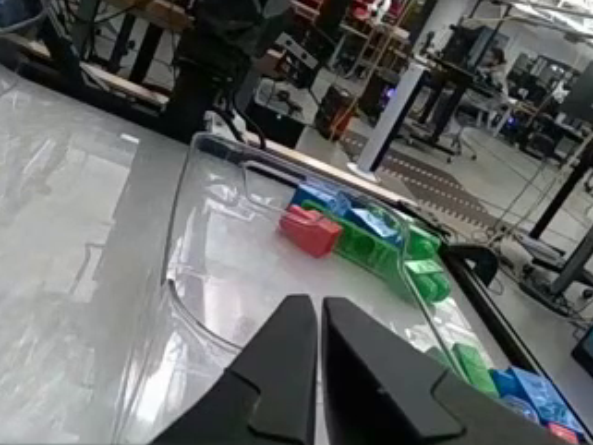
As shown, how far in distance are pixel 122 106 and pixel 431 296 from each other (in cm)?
38.2

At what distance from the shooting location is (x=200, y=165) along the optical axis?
0.612 metres

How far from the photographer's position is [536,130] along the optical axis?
169.12 inches

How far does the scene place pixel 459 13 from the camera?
4587mm

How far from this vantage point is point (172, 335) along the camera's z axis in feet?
1.181

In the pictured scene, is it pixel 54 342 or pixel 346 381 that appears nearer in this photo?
pixel 346 381

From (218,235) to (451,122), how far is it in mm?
4135

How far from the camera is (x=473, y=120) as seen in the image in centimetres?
439.6

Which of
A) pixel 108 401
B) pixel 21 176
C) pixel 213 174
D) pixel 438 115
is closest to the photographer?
pixel 108 401

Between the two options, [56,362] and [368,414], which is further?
[56,362]

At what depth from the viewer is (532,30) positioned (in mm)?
4571

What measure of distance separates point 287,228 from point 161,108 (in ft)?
0.832

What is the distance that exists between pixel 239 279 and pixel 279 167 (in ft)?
0.909

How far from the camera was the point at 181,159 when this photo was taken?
23.95 inches

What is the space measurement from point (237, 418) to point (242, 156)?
626 mm

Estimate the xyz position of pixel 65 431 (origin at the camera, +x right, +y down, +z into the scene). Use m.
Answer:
(-0.106, 0.095, 0.264)

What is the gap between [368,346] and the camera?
0.083m

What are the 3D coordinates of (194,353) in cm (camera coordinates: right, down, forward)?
(-6.1, 7.9, 35.3)

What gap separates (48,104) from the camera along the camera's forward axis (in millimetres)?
573

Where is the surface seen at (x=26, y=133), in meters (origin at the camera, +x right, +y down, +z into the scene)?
(-0.233, -0.076, 0.498)

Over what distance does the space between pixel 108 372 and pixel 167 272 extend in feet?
0.378

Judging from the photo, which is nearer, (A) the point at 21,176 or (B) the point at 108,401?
(B) the point at 108,401

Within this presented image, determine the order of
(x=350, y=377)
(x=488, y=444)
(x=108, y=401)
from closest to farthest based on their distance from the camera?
(x=488, y=444) < (x=350, y=377) < (x=108, y=401)
